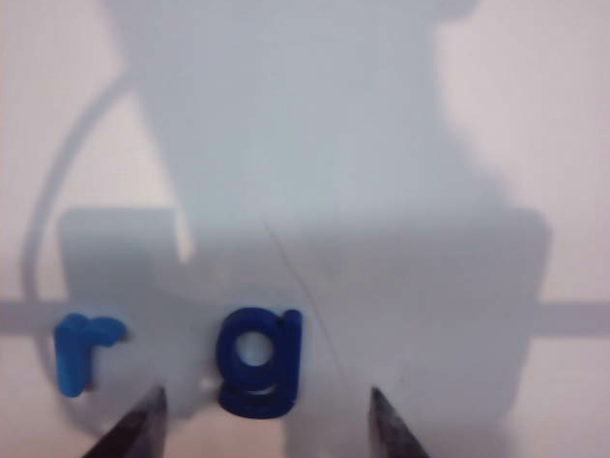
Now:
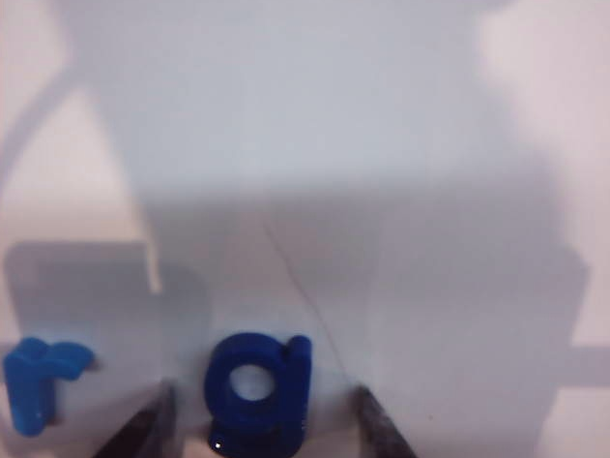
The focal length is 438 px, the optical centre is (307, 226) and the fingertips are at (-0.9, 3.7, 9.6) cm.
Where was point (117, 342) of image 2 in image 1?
[145, 316]
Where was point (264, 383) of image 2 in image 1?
[264, 350]
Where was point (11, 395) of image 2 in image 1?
[58, 359]
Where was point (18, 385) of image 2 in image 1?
[65, 349]
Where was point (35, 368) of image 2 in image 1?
[79, 336]
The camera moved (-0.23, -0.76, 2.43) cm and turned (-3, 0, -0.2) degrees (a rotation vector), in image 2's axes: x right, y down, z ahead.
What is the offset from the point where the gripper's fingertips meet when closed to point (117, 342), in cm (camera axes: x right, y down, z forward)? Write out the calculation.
Same point in image 1: (145, 316)
Lens distortion: small
Corrected for the turn = (145, 316) rotated by (3, 0, 0.2) degrees = (146, 292)
Parallax in y = 292 - 342 = -50 px
Pixels from centre = 292 - 226 = 66 px
Depth = (focal length * move down - pixels from centre * move ahead) / parallax = (438 * (-0.76) - 66 * 2.43) / (-50) = (-332.88 - 160.38) / (-50) = -493.26 / (-50) = 9.9 cm
Right of the camera = (x - centre x) * depth / focal length = (117 - 307) * 9.9 / 438 = -4.3 cm
Down from the camera = (y - centre y) * depth / focal length = (342 - 226) * 9.9 / 438 = 2.6 cm
Offset = (right, down, depth) - fingertips = (-4.3, 2.6, 9.9) - (-0.9, 3.7, 9.6) = (-3.4, -1.1, 0.3) cm
Between the fingers? maybe
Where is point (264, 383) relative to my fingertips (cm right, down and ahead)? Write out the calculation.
Same point in image 1: (264, 350)
Lens distortion: small
Corrected for the turn = (264, 350) rotated by (3, 0, 0.2) degrees = (264, 325)
Parallax in y = 325 - 383 = -58 px
Pixels from centre = 325 - 226 = 99 px
Depth = (focal length * move down - pixels from centre * move ahead) / parallax = (438 * (-0.76) - 99 * 2.43) / (-58) = (-332.88 - 240.57) / (-58) = -573.45 / (-58) = 9.9 cm
Right of the camera = (x - centre x) * depth / focal length = (264 - 307) * 9.9 / 438 = -1.0 cm
Down from the camera = (y - centre y) * depth / focal length = (383 - 226) * 9.9 / 438 = 3.5 cm
Offset = (right, down, depth) - fingertips = (-1.0, 3.5, 9.9) - (-0.9, 3.7, 9.6) = (-0.1, -0.2, 0.3) cm
Between the fingers? yes
